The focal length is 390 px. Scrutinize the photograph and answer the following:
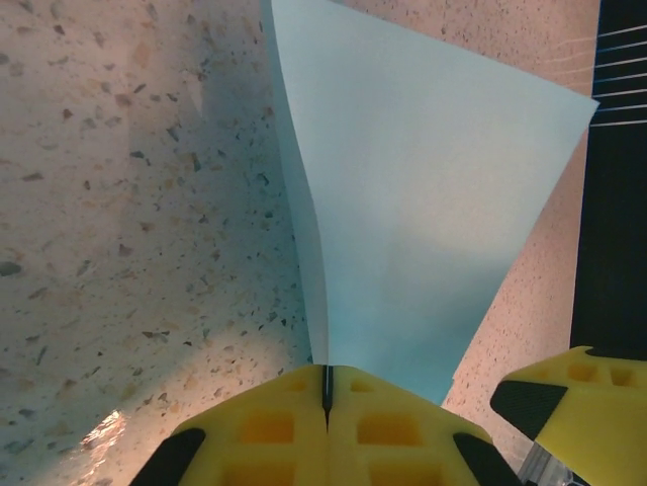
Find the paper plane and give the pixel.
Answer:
[425,203]

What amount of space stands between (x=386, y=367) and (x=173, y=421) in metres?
0.063

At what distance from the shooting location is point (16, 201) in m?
0.073

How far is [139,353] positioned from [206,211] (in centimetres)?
3.8

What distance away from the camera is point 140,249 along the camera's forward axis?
91 millimetres

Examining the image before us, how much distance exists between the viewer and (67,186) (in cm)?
7.9

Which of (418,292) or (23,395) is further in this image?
(418,292)

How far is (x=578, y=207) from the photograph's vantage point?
0.471 m

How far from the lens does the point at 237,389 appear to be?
116 mm

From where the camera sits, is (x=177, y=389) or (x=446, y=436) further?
(x=177, y=389)

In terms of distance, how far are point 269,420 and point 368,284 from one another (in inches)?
2.00

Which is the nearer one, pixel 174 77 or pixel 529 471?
pixel 174 77

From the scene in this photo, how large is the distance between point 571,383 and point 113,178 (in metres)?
0.155

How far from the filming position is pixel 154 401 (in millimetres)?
97

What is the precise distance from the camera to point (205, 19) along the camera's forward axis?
97 mm

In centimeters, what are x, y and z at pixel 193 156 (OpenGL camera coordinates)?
(-3.3, 2.2, -9.9)

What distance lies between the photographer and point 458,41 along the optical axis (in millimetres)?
198

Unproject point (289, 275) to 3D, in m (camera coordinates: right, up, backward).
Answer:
(-0.011, -0.011, -0.127)
